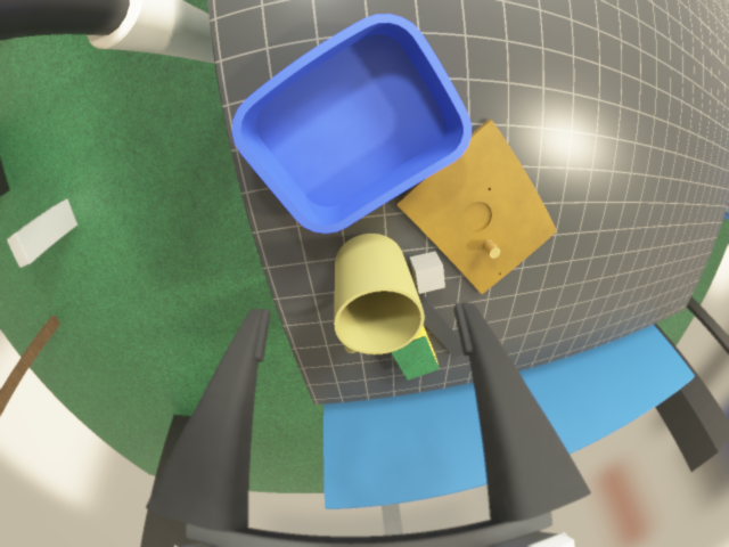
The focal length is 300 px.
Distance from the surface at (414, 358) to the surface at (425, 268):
16.1 cm
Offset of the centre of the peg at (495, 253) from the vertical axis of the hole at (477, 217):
4.4 cm
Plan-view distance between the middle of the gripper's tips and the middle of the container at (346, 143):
4.7 cm
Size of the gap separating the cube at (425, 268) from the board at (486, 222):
0.7 cm
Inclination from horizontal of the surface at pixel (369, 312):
90 deg
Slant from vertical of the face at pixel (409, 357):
90 deg
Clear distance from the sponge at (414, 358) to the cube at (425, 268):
8.3 cm
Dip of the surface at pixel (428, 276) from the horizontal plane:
0 deg
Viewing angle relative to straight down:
34 deg
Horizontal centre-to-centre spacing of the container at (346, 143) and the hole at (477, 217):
18.5 cm
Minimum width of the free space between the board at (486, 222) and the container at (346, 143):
1.3 cm
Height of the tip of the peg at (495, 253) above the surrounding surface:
2.3 cm
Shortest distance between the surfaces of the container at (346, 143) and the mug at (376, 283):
4.0 cm
